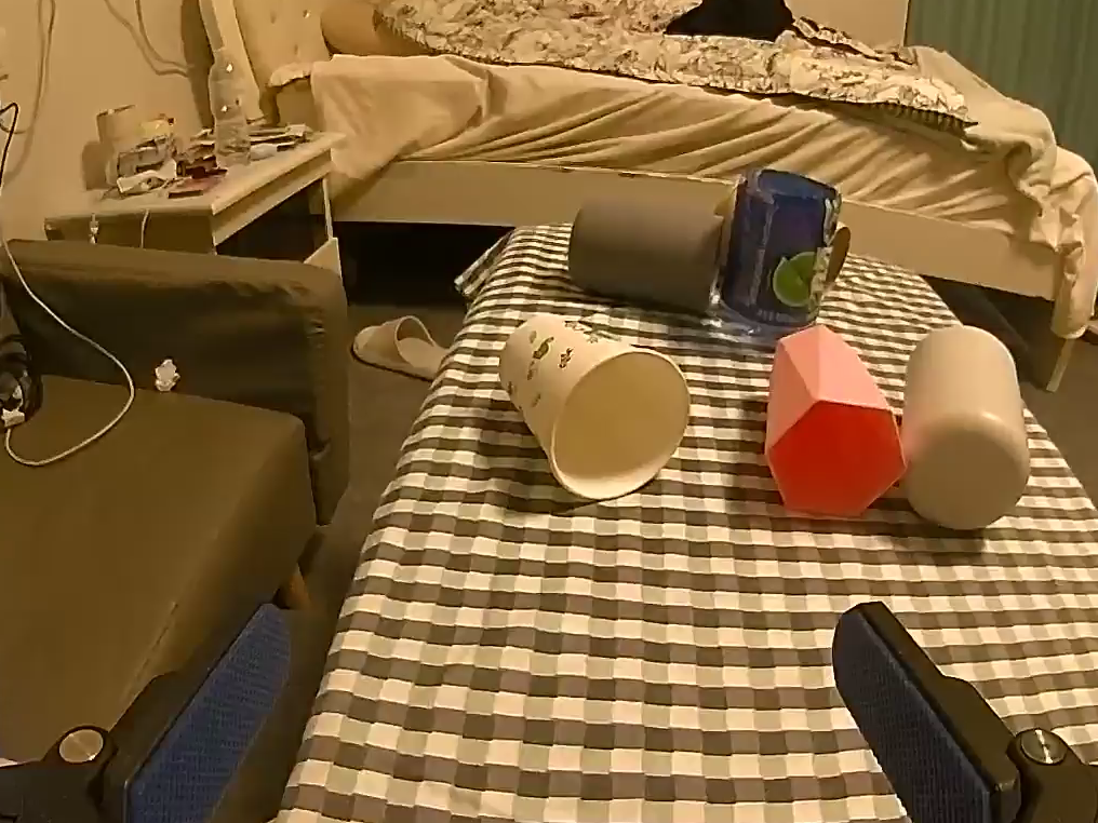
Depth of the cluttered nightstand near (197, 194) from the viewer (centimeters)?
86 centimeters.
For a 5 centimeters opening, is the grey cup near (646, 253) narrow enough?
No.
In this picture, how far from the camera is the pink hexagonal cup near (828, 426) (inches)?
11 inches.
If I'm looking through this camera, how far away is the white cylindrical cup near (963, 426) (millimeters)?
261 millimeters.
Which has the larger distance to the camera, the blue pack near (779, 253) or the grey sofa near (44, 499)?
The grey sofa.
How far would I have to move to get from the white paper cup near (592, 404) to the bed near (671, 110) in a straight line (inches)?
45 inches.
